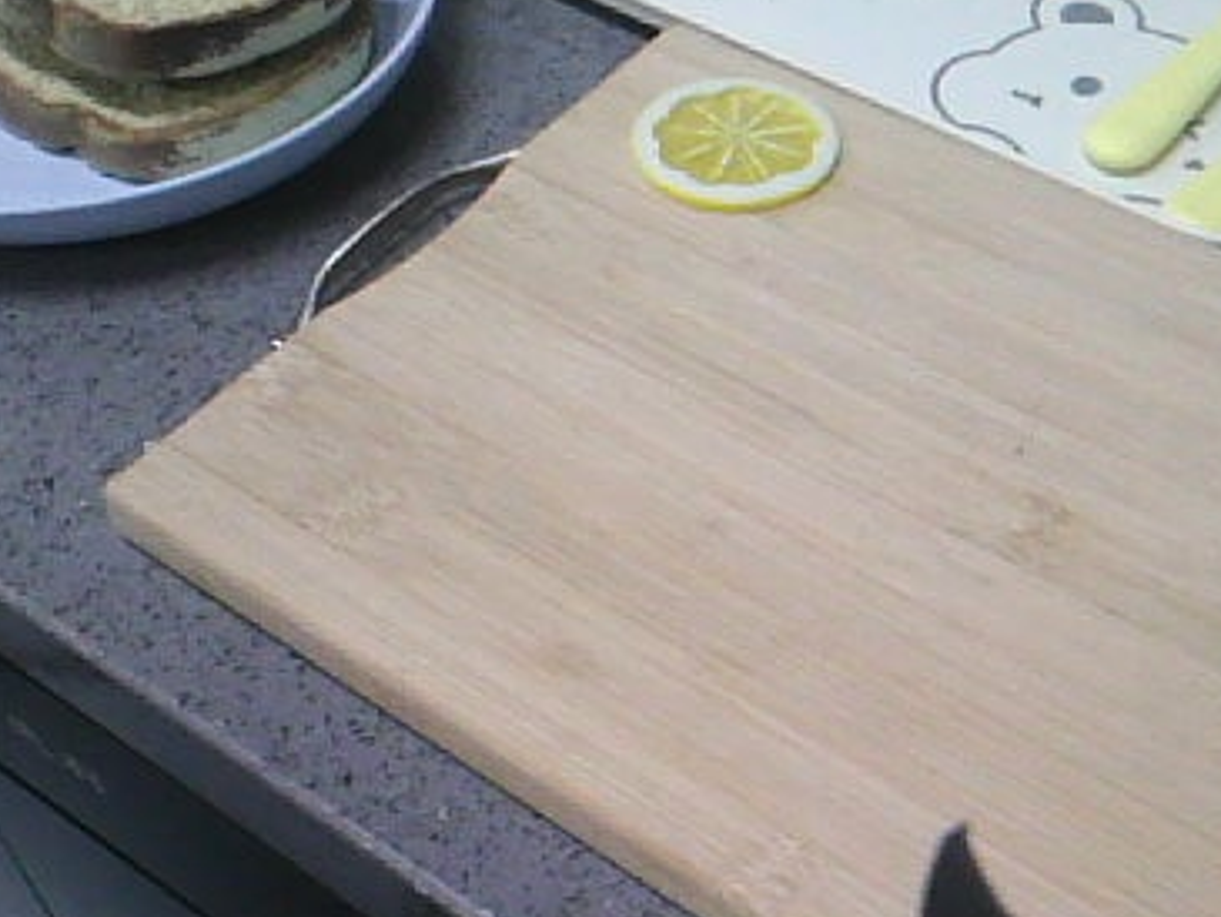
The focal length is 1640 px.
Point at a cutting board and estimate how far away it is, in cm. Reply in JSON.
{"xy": [901, 503], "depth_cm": 38.6}
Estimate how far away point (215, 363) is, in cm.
44.1
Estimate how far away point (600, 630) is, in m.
0.364
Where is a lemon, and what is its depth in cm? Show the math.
Position in the image: (724, 142)
Endpoints: (633, 143), (837, 143)
Apparent size = 837 − 633 = 204 px
True size ≈ 5.7 cm
Distance from the camera = focal length × true size / apparent size = 1640 × 5.7 / 204 = 45.8 cm
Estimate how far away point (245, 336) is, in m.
0.447
